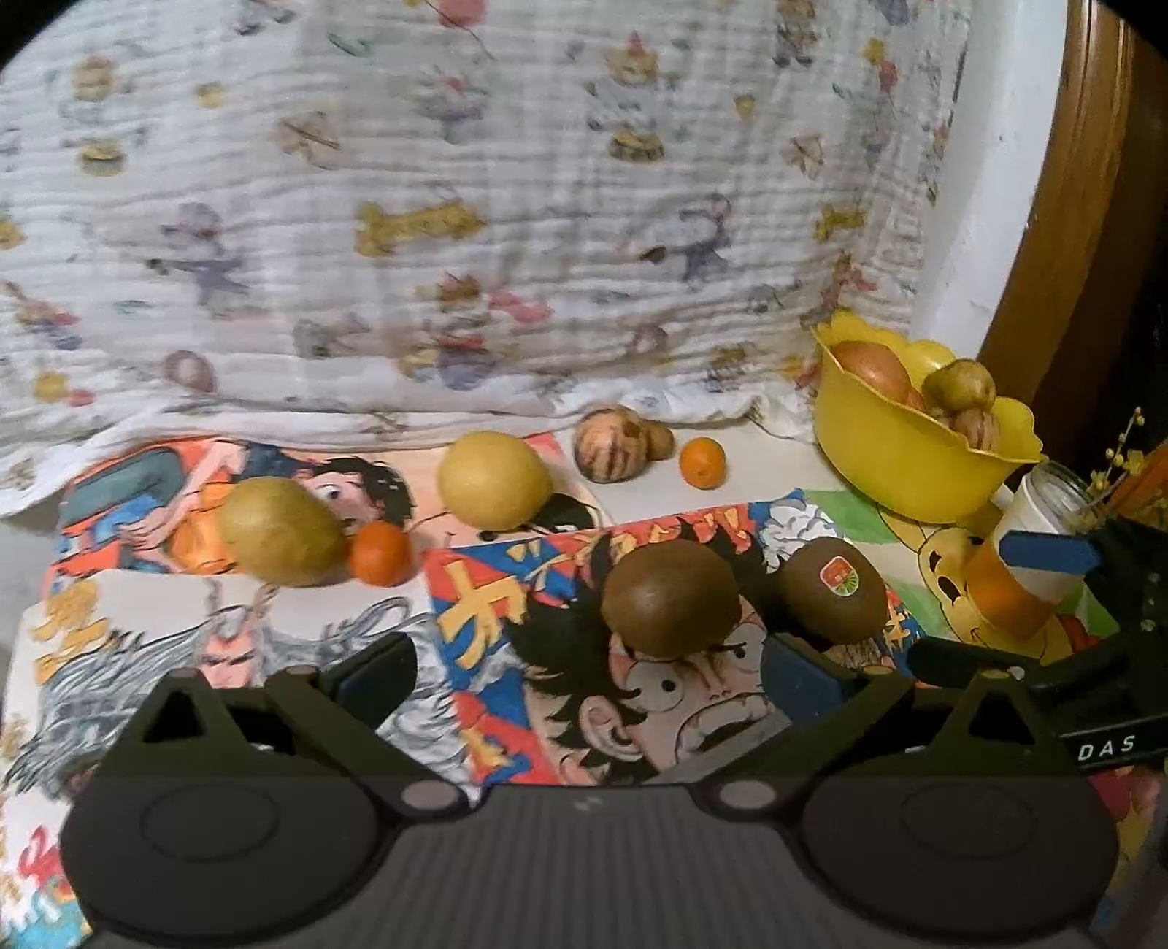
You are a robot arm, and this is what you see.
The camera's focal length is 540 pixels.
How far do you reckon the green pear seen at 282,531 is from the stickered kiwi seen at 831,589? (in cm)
27.6
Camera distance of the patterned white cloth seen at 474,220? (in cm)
26.8
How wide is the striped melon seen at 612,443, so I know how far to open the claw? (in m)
0.049
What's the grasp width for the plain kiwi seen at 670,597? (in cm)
6.5
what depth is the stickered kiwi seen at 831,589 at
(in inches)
10.2
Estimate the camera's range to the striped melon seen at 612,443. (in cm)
33.8
